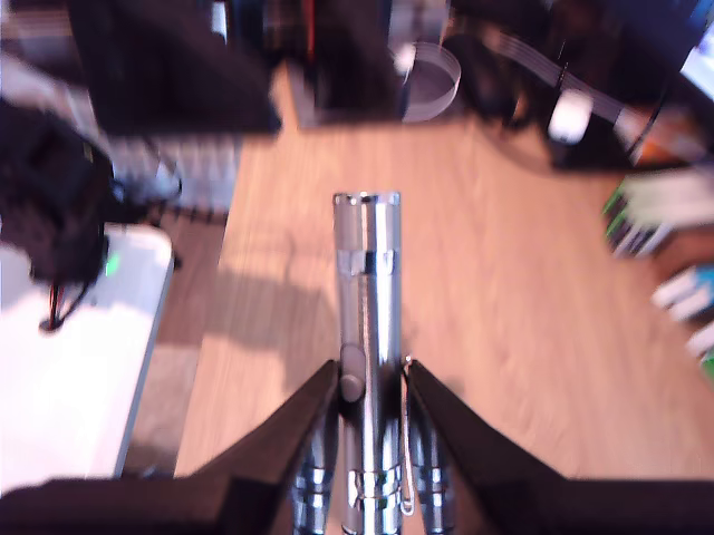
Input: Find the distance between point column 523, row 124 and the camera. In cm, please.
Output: Approximately 67.8 cm
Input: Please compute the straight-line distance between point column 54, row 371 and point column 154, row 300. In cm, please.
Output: Approximately 9.8 cm
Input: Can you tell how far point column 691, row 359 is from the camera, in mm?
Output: Approximately 513 mm
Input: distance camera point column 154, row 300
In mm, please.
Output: Approximately 477 mm
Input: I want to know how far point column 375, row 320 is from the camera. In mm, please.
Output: Approximately 119 mm
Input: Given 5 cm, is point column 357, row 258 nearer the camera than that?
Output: No
